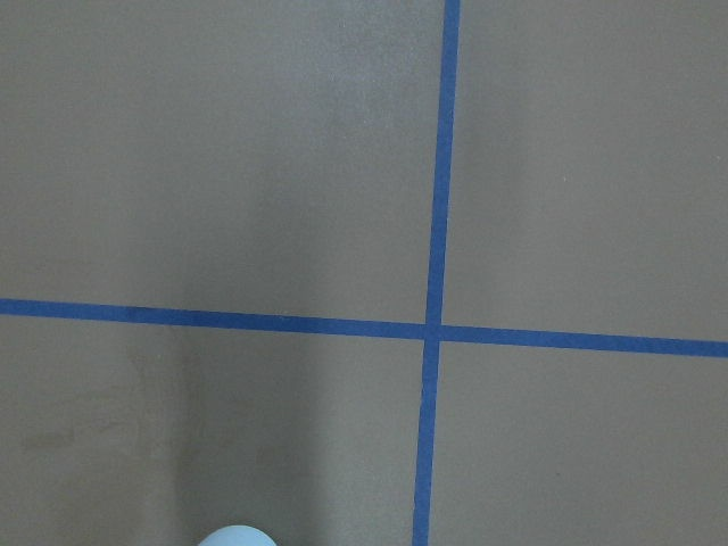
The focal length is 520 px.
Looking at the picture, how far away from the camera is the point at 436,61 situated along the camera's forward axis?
33.7 centimetres

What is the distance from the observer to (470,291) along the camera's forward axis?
332 millimetres

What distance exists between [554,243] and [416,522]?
0.195 meters

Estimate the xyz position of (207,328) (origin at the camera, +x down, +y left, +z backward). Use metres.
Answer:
(0.036, 0.098, -0.328)

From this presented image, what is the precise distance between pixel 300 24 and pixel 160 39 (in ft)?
0.294

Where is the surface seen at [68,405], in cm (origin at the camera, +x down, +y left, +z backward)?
(8.3, 18.3, -32.5)

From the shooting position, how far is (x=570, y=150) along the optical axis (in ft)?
1.102

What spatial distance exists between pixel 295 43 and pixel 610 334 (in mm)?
273

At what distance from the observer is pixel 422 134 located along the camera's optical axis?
335 millimetres

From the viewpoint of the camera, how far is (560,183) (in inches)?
13.19

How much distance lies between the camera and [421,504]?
1.071 ft

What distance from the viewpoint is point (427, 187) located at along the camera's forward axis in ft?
1.095

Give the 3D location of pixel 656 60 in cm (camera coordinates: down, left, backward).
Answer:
(-13.6, -19.0, -33.9)

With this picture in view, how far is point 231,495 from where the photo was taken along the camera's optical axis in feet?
1.065

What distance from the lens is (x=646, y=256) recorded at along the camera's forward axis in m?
0.334

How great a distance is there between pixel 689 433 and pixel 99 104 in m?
0.429

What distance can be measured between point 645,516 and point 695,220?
0.627ft

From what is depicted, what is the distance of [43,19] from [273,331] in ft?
0.813
